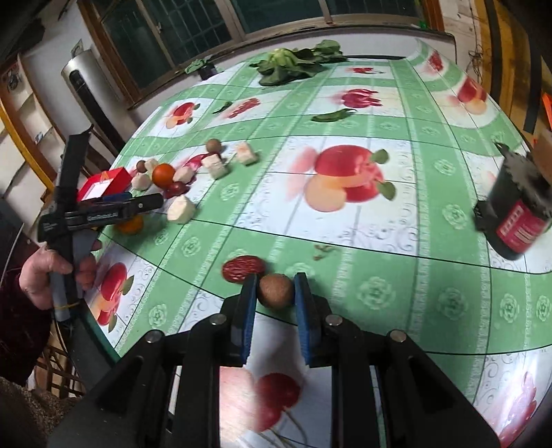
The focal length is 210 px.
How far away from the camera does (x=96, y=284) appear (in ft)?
0.636

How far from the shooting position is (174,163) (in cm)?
30.1

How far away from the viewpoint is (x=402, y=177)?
14.9cm

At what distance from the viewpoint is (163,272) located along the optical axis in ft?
0.554

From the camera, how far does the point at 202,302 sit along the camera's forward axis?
0.140 m

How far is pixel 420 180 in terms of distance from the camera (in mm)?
142

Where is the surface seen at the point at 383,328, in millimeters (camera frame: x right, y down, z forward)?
(60, 55, 94)

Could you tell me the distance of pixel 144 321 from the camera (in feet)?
0.468

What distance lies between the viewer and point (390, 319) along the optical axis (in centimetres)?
9.5

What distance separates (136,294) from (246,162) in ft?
0.574

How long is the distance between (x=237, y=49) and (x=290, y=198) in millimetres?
1425

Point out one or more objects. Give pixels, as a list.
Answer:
- black jar [516, 210]

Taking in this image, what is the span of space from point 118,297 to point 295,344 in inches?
7.25

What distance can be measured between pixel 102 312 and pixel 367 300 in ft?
0.835

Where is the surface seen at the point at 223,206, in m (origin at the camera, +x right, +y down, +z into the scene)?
(-0.047, -0.020, 0.194)

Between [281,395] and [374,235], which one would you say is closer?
[281,395]

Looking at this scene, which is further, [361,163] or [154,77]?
[154,77]
